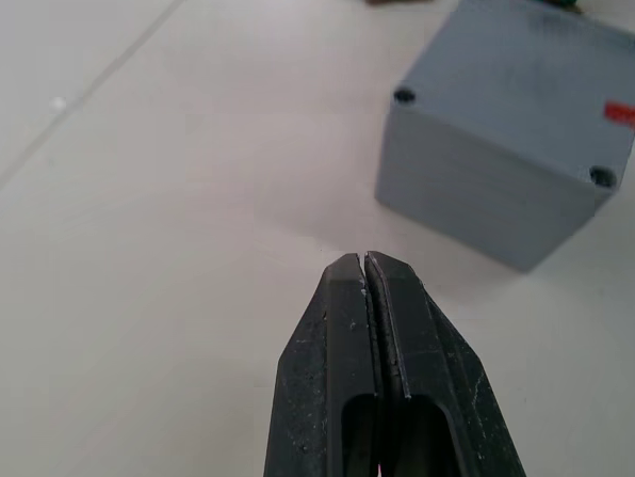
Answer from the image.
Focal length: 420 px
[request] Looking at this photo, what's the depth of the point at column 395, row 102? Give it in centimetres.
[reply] 12.6
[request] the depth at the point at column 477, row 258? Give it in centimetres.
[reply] 16.4
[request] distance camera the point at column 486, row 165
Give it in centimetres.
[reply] 12.7
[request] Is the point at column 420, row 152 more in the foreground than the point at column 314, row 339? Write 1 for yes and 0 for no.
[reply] 0
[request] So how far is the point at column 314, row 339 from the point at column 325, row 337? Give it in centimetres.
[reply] 0.2
